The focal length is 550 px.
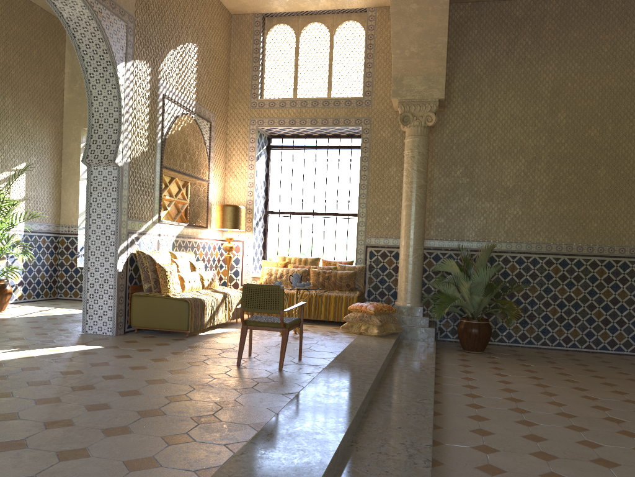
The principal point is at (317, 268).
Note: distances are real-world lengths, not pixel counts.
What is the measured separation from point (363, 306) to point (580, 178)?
20.0 ft

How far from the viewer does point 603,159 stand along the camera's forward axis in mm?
12851

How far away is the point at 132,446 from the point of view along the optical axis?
462cm

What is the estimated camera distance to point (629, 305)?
503 inches

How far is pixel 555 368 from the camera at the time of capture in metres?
10.8

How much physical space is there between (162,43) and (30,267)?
7.48 metres

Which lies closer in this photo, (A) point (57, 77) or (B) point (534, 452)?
(B) point (534, 452)

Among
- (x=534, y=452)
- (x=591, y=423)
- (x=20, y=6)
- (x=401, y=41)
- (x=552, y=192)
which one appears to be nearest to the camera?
(x=534, y=452)

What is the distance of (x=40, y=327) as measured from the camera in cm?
1072

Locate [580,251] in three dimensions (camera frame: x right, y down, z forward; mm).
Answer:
(6229, -425, 12992)

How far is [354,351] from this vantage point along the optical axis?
378 inches

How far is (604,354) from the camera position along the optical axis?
12766 millimetres

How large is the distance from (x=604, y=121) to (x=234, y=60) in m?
9.40

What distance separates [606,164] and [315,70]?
24.8 ft

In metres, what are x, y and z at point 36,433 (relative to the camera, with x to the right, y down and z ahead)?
(-2.47, 1.44, 4.83)

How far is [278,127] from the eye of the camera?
14583 mm

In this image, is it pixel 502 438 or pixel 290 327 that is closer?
pixel 502 438

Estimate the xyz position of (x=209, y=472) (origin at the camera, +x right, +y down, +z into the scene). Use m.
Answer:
(-0.82, 1.54, 4.15)

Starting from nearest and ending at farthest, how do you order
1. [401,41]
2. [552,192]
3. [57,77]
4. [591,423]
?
[591,423] < [401,41] < [552,192] < [57,77]

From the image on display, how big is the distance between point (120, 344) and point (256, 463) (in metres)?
5.68

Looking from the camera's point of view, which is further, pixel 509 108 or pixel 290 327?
pixel 509 108

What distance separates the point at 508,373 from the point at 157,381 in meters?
6.46

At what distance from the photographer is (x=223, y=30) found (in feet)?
46.8
